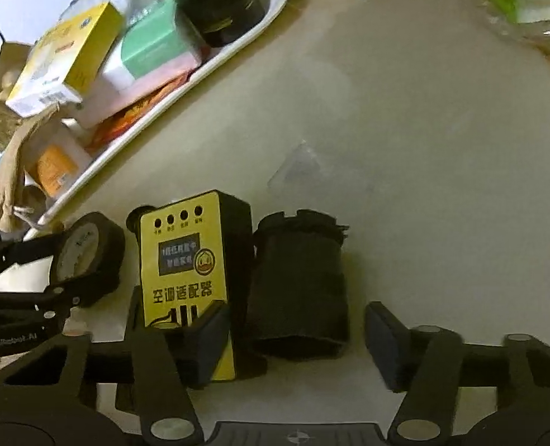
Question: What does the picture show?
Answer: A robot gripper is over a pale surface with a yellow-faced black device, a black cup-like object, a round dark item at the left, and a white tray of assorted items at the upper left.

Question: Which is nearer in depth, point column 117, row 83 or point column 507, row 17?
Answer: point column 507, row 17

Question: Given point column 439, row 377 and the yellow-faced adapter near column 185, row 268, return the one closer to the camera.
Answer: point column 439, row 377

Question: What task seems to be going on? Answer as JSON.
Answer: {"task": "reaching toward or handling objects on a tabletop with a gripper"}

